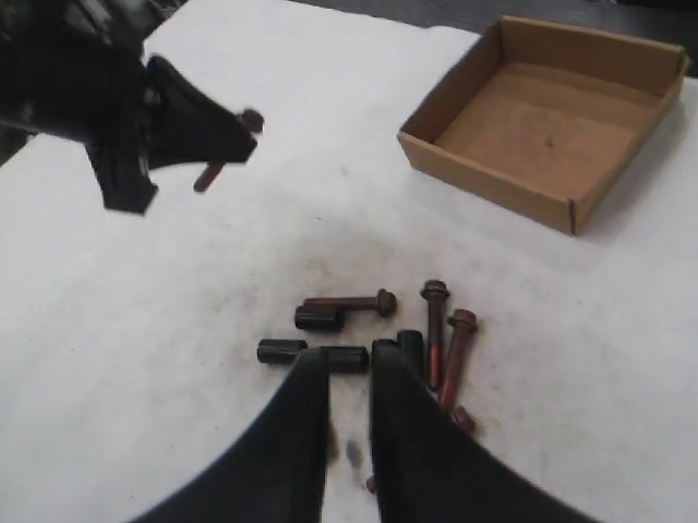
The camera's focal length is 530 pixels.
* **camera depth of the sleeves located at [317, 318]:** 38.8 centimeters.
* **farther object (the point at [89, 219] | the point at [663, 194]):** The point at [89, 219].
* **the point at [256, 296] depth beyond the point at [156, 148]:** 13.2 centimeters.
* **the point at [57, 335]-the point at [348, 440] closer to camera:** The point at [348, 440].
